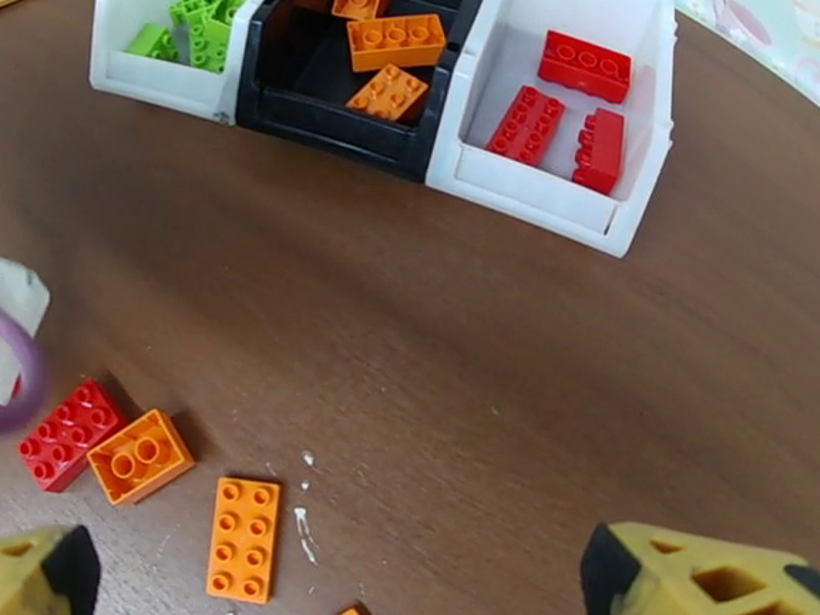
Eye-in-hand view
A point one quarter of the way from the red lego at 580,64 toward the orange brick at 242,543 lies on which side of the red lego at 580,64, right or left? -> left
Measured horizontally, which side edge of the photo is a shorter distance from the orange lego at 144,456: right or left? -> left
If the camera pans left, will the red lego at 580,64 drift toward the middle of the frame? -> no
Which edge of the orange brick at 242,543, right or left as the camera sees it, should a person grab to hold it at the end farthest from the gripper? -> left
